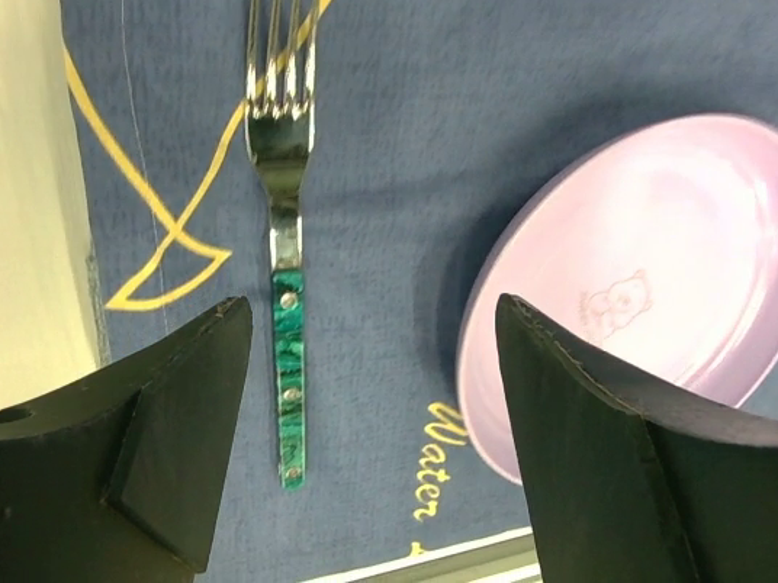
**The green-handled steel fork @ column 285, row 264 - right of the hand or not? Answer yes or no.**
No

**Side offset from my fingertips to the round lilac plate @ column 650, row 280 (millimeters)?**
140 millimeters right

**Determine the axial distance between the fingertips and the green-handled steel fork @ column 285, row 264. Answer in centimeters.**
~4.9 centimeters

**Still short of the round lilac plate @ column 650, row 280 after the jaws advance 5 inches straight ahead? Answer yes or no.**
No

